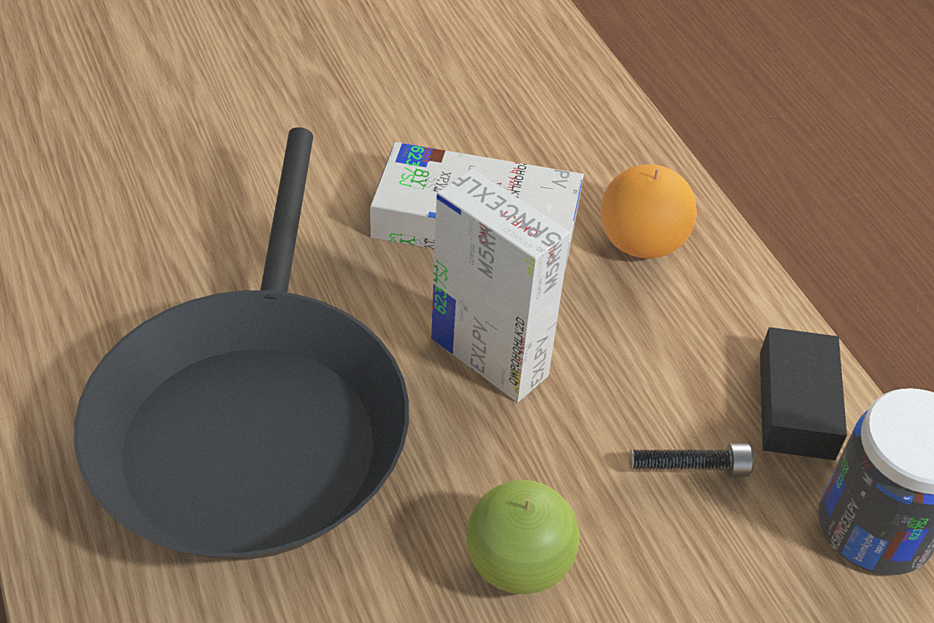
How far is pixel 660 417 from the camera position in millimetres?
967

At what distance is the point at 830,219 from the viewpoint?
224.2 centimetres

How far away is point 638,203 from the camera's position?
1029 millimetres

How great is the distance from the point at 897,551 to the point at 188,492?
1.647ft

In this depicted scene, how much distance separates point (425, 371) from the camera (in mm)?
987

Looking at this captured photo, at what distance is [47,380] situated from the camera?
0.964m

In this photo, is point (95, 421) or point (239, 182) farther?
point (239, 182)

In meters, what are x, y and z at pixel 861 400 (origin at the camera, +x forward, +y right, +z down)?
(0.987, 0.315, 0.071)

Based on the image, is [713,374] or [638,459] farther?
[713,374]

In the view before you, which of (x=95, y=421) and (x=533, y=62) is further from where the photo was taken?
(x=533, y=62)

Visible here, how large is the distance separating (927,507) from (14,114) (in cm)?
87.4

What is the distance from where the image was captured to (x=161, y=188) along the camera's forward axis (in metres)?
1.113

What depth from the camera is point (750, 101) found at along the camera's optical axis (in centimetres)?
246.2

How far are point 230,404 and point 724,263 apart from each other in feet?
1.451

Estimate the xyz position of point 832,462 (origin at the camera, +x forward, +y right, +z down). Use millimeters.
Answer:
(946, 280, 116)

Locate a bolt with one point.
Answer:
(696, 459)

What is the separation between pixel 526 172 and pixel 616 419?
0.252 m

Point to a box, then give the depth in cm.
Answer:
(496,282), 89.8 cm

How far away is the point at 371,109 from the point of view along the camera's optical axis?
1201mm
